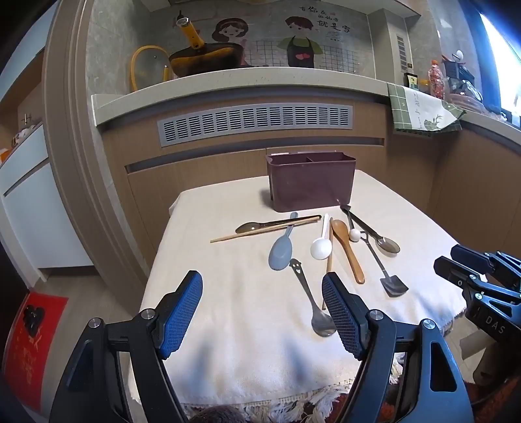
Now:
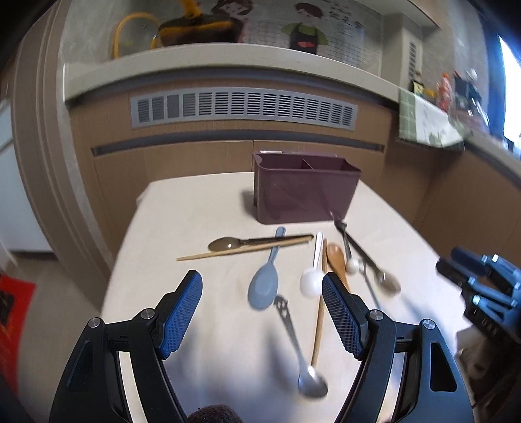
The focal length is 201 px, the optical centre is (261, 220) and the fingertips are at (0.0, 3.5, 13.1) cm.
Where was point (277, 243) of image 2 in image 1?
[291, 223]
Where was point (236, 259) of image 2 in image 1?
[258, 237]
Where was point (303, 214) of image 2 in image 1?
[312, 203]
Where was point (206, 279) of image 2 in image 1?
[235, 252]
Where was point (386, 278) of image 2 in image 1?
[386, 241]
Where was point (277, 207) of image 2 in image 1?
[290, 199]
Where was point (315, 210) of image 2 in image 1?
[323, 198]
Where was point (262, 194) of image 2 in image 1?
[276, 190]
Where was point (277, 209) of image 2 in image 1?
[290, 200]
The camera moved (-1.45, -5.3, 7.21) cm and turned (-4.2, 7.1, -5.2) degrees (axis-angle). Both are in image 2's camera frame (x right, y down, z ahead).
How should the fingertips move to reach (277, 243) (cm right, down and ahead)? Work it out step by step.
In image 1: (291, 223)
Lens distortion: small
With the camera's turn undone = (291, 223) rotated by (4.2, -7.1, 5.2) degrees = (266, 210)
Disparity in y = 210 - 243 = -33 px
Pixels from centre = 210 - 220 = -10 px
Depth = (focal length · move down - pixels from centre · move ahead) / disparity = (201 · (-5.3) - (-10) · 7.21) / (-33) = (-1065.3 - (-72.1)) / (-33) = -993.2 / (-33) = 30.1 cm
Right of the camera = (x - centre x) · depth / focal length = (277 - 261) · 30.1 / 201 = 2.4 cm
Down from the camera = (y - centre y) · depth / focal length = (243 - 220) · 30.1 / 201 = 3.4 cm
From the fingertips = (right, down, depth) - fingertips = (2.4, 3.4, 30.1) - (0.0, 3.5, 13.1) = (2.4, -0.1, 17.0) cm
Between the fingers? no
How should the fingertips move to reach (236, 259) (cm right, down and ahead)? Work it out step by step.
In image 1: (258, 237)
Lens distortion: small
With the camera's turn undone = (258, 237) rotated by (4.2, -7.1, 5.2) degrees = (232, 221)
Disparity in y = 221 - 259 = -38 px
Pixels from centre = 221 - 220 = 1 px
Depth = (focal length · move down - pixels from centre · move ahead) / disparity = (201 · (-5.3) - 1 · 7.21) / (-38) = (-1065.3 - 7.21) / (-38) = -1072.51 / (-38) = 28.2 cm
Right of the camera ≈ -3.6 cm
Down from the camera ≈ 5.7 cm
From the fingertips = (right, down, depth) - fingertips = (-3.6, 5.7, 28.2) - (0.0, 3.5, 13.1) = (-3.6, 2.2, 15.1) cm
Between the fingers? no
